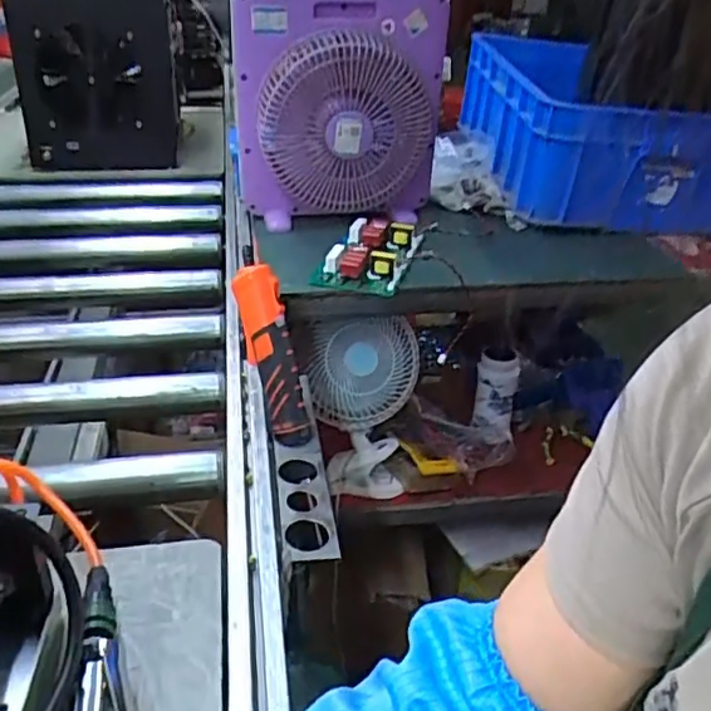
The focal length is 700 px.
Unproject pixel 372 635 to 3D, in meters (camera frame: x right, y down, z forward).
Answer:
(0.032, 0.520, 1.304)

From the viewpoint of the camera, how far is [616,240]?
44.32 inches

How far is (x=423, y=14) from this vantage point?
1049 mm

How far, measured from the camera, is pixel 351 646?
1284mm

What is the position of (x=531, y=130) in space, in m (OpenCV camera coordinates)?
(0.275, -0.352, 1.094)

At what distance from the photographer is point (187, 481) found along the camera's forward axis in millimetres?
696

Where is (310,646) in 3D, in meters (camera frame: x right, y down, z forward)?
(-0.081, 0.526, 1.269)

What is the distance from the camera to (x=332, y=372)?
3.508ft

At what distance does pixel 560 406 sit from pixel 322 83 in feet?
2.494

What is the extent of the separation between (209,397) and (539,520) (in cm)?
74.7

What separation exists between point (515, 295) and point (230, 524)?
572mm

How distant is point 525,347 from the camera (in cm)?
146.5

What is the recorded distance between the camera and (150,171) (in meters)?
1.354

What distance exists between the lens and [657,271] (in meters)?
1.171

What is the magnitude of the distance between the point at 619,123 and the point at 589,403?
21.73 inches

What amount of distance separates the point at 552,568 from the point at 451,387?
1.110 metres

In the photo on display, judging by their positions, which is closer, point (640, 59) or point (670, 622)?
point (670, 622)

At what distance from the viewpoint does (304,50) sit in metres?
0.962

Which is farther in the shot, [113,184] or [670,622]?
[113,184]

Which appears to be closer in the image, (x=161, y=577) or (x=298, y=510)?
(x=161, y=577)

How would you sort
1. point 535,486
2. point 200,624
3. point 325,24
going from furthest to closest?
point 535,486 → point 325,24 → point 200,624

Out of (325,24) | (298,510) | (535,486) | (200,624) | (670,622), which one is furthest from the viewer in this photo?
(535,486)

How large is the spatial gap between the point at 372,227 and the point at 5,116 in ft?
3.510
